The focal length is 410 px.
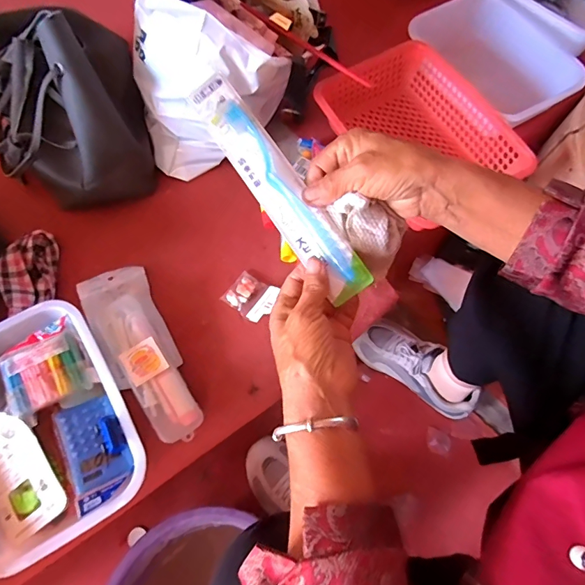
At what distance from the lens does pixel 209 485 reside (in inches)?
28.05

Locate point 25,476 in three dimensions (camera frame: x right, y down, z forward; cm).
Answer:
(-32.0, 22.1, 49.0)

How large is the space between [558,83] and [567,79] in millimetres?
15

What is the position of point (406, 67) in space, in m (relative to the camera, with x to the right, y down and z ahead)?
(0.210, -0.416, 0.756)

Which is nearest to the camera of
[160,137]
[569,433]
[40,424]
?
[569,433]

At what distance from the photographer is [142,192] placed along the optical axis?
722 mm

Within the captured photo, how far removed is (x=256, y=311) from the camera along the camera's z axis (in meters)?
0.601

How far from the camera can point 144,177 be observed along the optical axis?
72.4 cm

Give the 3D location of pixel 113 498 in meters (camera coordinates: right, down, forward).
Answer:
(-0.212, 0.244, 0.483)

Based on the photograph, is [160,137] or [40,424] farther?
[160,137]

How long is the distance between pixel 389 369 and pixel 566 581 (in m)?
0.525

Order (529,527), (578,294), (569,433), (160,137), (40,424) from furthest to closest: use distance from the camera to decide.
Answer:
(160,137) > (40,424) > (578,294) > (569,433) > (529,527)

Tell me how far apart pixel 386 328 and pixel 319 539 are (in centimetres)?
53.5

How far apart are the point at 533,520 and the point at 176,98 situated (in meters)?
0.648

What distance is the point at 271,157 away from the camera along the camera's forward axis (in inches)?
13.55

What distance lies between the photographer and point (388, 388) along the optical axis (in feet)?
2.466

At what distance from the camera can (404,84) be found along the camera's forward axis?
0.772 metres

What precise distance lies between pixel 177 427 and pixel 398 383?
401mm

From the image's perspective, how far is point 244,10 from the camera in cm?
58.8

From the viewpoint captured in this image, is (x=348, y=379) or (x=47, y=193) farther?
(x=47, y=193)

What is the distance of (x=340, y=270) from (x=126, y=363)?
37.0 centimetres

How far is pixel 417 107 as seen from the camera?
0.766m

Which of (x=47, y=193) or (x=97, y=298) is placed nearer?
(x=97, y=298)
